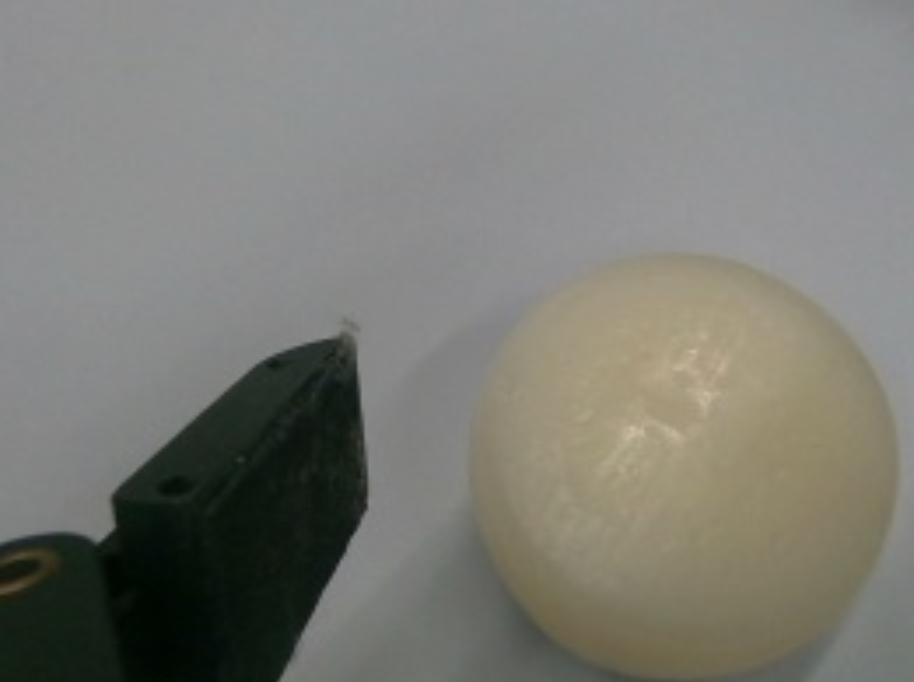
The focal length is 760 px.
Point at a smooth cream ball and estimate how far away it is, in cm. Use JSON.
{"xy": [684, 459], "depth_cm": 10.8}
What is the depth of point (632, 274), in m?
0.12
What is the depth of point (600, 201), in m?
0.17
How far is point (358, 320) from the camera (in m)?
0.16
